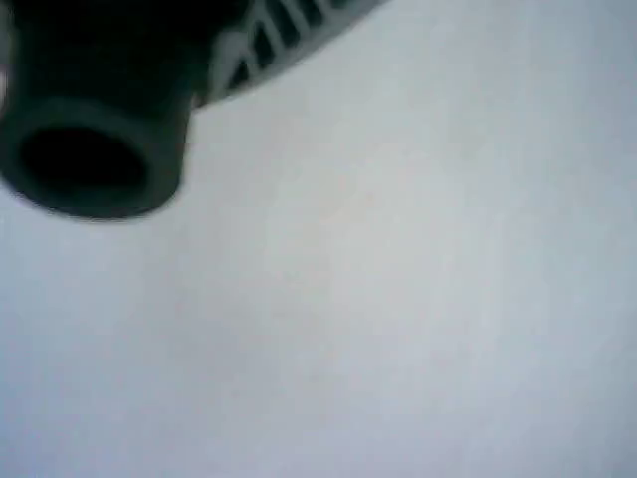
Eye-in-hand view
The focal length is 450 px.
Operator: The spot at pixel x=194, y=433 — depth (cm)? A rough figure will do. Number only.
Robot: 25
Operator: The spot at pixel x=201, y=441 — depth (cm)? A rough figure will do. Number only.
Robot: 25
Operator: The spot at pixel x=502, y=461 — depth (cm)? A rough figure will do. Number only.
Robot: 20
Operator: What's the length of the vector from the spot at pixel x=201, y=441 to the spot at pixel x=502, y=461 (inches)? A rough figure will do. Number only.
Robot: 6
